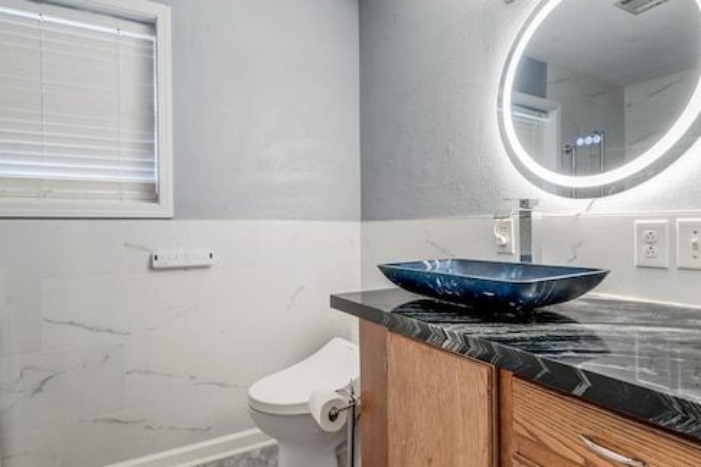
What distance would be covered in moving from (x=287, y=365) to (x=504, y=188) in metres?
1.37

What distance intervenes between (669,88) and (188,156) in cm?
180

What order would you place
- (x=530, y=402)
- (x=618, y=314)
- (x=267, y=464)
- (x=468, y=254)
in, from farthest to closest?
1. (x=267, y=464)
2. (x=468, y=254)
3. (x=618, y=314)
4. (x=530, y=402)

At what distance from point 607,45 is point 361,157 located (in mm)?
1358

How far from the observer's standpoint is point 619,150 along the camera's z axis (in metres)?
1.18

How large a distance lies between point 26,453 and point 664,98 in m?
2.46

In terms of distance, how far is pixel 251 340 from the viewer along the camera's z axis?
212 centimetres

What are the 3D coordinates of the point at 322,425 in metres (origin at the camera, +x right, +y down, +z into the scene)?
(-0.09, 0.65, 1.47)

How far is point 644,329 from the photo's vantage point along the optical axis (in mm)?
837

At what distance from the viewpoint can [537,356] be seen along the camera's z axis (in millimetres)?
693

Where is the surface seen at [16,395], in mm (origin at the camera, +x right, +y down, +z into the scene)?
(-1259, 613, 1710)

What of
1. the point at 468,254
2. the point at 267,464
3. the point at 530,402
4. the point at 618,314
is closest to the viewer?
the point at 530,402

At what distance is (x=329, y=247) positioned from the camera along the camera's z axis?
2.32 meters

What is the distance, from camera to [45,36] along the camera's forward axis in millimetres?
1778

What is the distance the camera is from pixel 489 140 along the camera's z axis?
1588mm

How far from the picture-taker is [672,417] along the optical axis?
1.67 feet

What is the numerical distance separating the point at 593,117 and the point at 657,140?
0.22m

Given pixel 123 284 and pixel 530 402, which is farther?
pixel 123 284

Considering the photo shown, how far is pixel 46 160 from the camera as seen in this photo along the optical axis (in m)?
1.80

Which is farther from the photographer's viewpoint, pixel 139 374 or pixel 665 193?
pixel 139 374

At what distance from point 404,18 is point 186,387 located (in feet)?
6.48

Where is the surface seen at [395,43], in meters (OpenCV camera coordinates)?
(0.22, -0.92, 2.08)

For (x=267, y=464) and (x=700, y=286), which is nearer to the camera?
(x=700, y=286)
